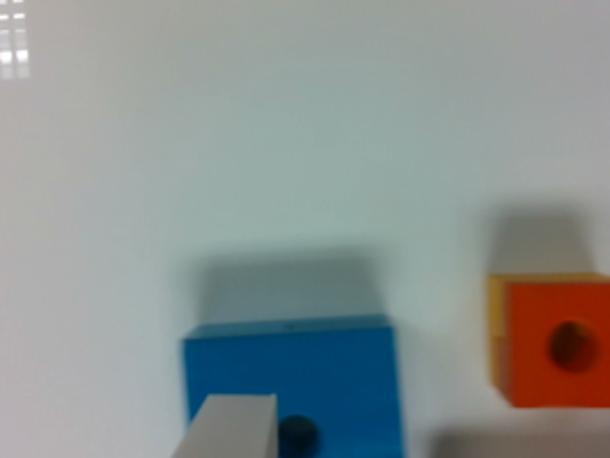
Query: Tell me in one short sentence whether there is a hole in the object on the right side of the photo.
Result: Yes, it has a round hole in it.
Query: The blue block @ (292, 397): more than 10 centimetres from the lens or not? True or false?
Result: True.
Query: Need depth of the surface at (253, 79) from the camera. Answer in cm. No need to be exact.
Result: 25
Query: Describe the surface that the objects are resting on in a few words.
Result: A plain, smooth white surface
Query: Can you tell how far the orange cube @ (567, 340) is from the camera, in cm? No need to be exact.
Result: 24
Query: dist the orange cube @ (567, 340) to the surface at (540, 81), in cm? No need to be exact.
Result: 9
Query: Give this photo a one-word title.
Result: Blocks
